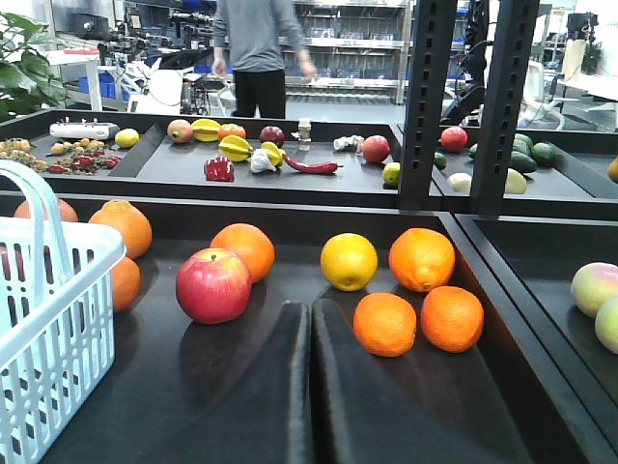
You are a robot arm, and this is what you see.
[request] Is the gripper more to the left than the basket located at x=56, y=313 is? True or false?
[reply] false
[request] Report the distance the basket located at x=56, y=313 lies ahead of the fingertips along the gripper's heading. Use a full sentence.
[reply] Along where the gripper points, the separation between its tips and the basket located at x=56, y=313 is 21.7 cm.
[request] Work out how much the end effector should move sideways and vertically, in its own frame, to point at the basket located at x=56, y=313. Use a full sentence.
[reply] The in-plane displacement from the gripper axis to the basket located at x=56, y=313 amounts to 18.8 cm left and 13.0 cm down.
